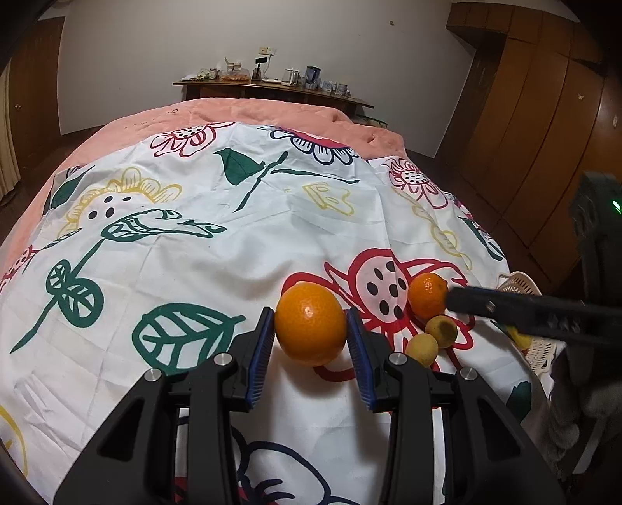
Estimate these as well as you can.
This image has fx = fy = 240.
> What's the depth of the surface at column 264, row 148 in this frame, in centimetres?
39.4
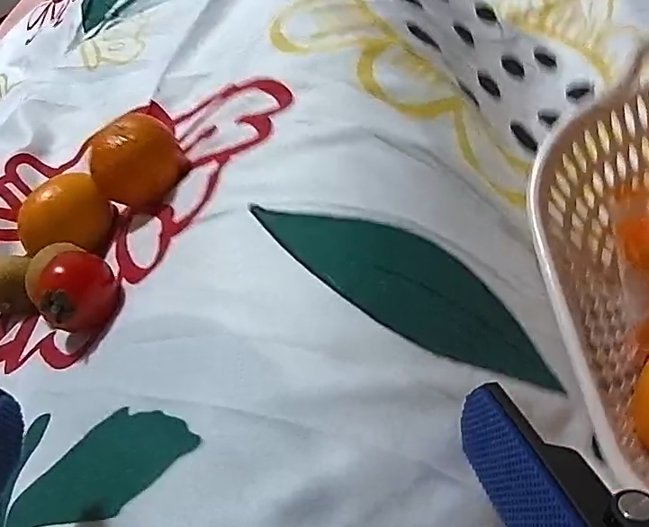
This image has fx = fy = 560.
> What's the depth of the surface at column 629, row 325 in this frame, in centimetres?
19.3
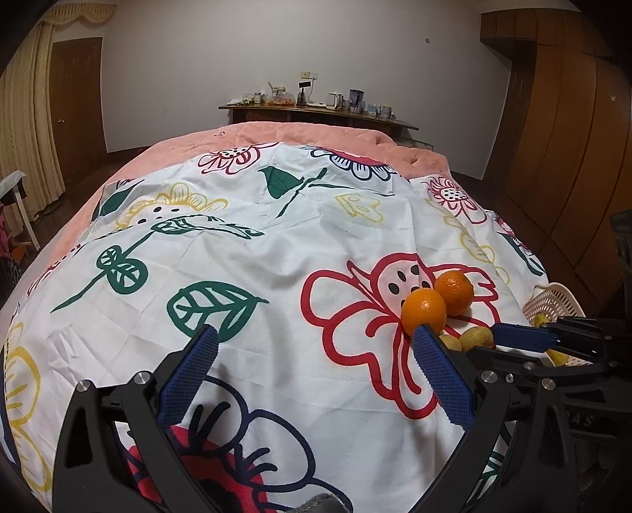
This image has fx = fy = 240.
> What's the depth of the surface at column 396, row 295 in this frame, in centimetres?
20.0
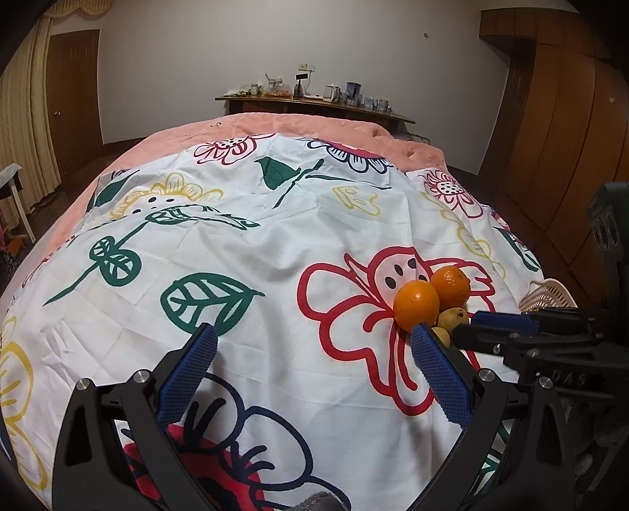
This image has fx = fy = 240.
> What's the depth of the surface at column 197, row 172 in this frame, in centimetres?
45.4
